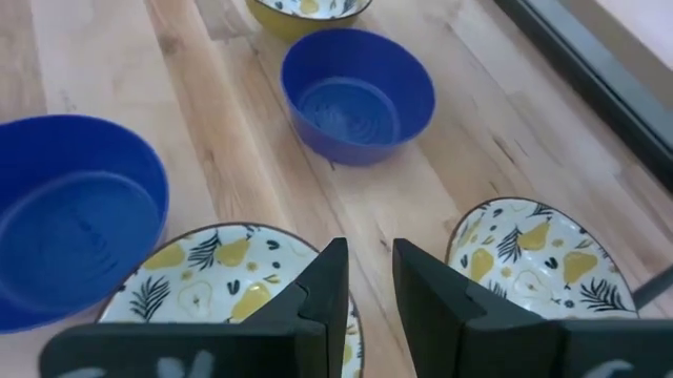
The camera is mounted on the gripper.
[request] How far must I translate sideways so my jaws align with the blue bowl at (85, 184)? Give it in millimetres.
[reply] left 174
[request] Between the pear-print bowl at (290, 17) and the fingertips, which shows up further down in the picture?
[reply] the fingertips
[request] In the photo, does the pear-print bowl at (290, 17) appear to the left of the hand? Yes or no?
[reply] yes
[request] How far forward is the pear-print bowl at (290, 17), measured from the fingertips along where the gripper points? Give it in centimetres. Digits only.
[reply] 20.1
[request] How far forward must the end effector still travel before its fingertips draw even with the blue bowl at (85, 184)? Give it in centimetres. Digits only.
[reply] 11.0
